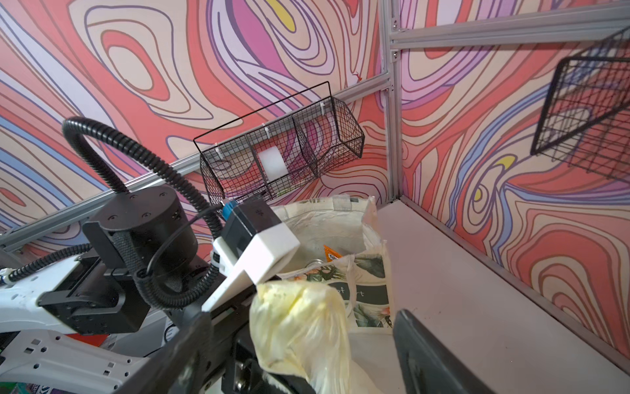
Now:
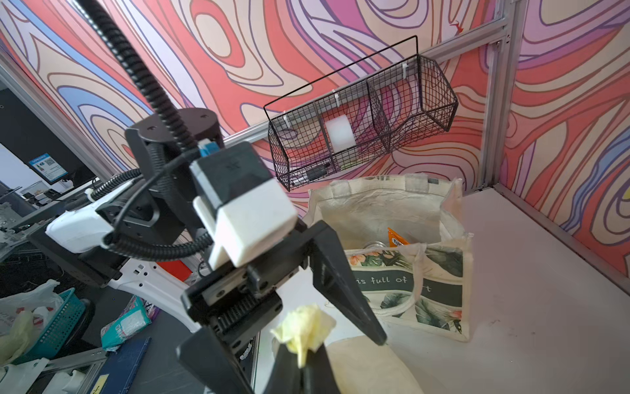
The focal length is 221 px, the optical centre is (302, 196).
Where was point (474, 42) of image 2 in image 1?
[370, 89]
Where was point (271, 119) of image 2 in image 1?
[202, 151]
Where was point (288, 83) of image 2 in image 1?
[218, 116]
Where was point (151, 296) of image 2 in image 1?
[52, 377]
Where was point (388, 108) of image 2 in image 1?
[312, 139]
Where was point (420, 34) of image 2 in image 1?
[331, 80]
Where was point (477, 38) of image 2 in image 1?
[371, 86]
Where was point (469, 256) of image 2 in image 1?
[387, 259]
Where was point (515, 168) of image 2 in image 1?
[412, 183]
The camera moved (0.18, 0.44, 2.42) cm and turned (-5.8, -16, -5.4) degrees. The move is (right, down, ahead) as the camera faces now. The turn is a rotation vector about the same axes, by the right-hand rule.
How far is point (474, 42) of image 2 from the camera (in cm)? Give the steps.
Same point in image 1: (370, 89)
Lens distortion: small, but non-square pixels can throw off triangulation
Depth by eye ≈ 46.9 cm
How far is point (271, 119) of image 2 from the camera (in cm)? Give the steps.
Same point in image 1: (202, 151)
Lens distortion: small
Without the rotation = (202, 151) rotated by (5.8, 16, 5.4) degrees = (273, 126)
Parallax in y = 126 - 119 = 7 px, too small to triangulate
Depth by eye ≈ 53.3 cm
